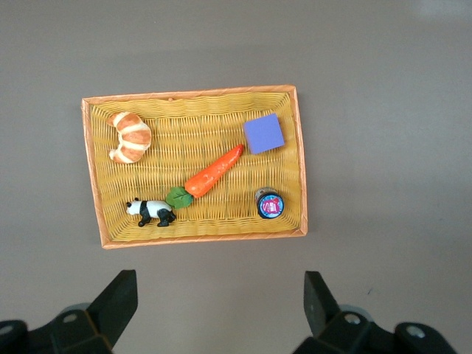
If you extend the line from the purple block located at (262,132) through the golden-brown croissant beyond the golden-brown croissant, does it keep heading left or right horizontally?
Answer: left
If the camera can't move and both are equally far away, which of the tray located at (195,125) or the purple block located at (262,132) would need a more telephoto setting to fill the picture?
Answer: the purple block
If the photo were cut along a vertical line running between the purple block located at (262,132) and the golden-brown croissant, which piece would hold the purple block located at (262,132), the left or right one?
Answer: right
